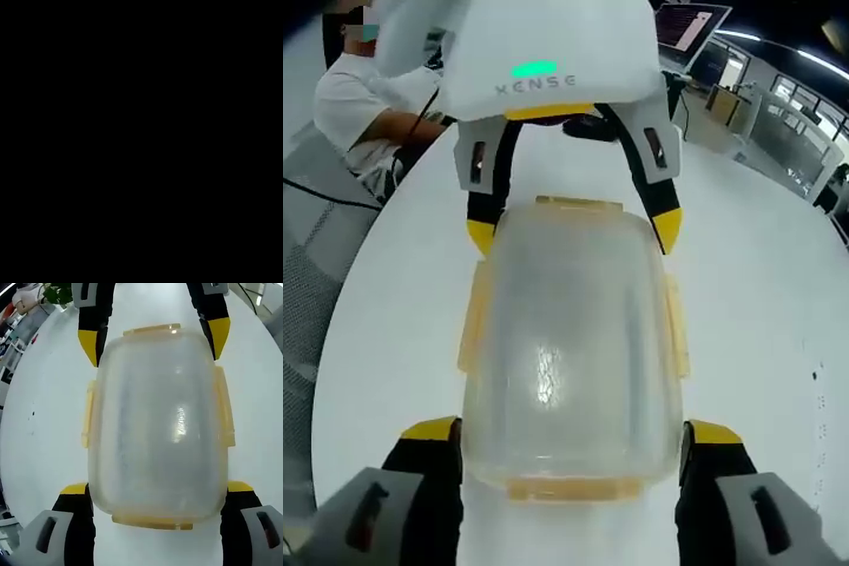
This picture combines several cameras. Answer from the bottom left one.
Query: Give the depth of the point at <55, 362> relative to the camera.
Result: roughly 279 millimeters
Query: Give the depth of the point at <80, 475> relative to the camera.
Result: roughly 188 millimeters
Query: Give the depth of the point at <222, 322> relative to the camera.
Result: roughly 69 millimeters
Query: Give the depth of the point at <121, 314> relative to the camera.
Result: roughly 244 millimeters
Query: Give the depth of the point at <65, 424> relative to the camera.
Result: roughly 216 millimeters
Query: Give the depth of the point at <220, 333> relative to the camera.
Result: roughly 80 millimeters
